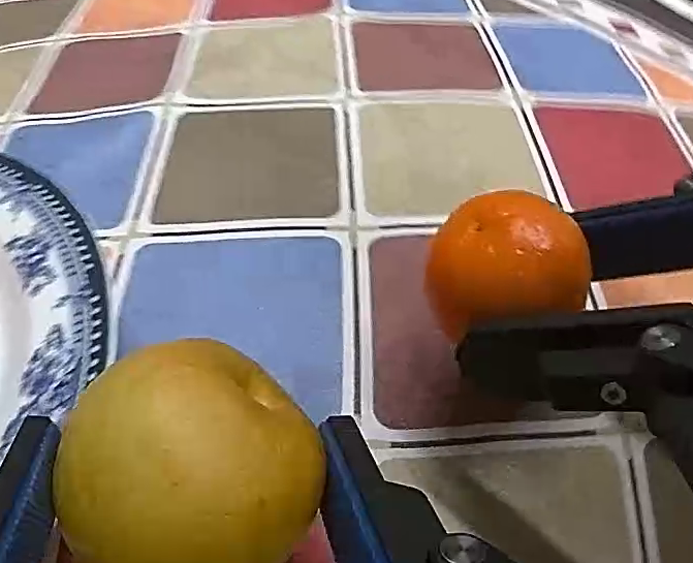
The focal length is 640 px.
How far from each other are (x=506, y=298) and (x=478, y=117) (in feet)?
0.43

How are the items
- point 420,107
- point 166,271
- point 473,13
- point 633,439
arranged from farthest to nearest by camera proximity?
point 473,13 > point 420,107 > point 166,271 > point 633,439

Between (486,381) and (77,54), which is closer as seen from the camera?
(486,381)

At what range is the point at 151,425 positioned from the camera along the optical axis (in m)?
0.10

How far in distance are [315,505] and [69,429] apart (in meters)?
0.05

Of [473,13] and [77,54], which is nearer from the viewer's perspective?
[77,54]

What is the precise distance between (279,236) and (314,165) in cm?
3.7

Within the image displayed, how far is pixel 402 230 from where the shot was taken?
0.680 ft

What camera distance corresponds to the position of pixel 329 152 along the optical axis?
23.2 centimetres

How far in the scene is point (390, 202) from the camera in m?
0.21

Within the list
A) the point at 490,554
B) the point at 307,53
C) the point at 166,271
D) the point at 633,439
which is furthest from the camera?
the point at 307,53

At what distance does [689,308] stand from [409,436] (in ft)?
0.26

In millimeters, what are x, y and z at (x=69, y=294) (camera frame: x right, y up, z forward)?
(-79, -4, 169)

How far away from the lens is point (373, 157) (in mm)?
231

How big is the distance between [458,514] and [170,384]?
83 millimetres

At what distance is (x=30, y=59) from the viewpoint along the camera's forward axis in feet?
0.94

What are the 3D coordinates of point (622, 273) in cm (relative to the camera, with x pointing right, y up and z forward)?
(7.3, 0.2, 15.5)

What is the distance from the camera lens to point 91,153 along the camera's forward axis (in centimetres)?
23.2

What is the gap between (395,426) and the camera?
0.530 ft

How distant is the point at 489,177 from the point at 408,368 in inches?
3.44

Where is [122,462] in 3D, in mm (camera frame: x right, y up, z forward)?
(-34, -29, 93)

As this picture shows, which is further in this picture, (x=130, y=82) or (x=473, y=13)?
(x=473, y=13)

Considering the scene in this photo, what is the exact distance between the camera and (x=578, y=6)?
32.7 cm
